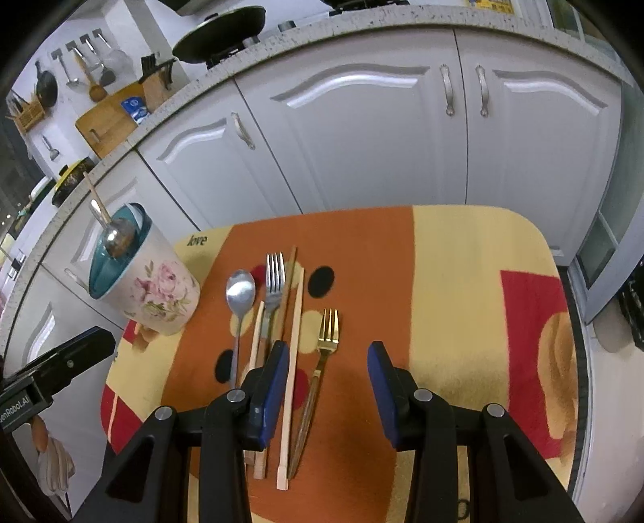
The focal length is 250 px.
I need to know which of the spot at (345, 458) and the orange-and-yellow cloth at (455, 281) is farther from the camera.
The orange-and-yellow cloth at (455, 281) is further.
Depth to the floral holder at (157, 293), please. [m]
I'd estimate 0.227 m.
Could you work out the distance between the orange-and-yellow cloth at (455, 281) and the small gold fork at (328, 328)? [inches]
That's roughly 4.7 in.
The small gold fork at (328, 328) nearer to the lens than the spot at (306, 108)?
Yep
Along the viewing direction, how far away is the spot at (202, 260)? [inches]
It's about 13.4 in away.
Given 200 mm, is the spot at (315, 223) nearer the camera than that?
Nope
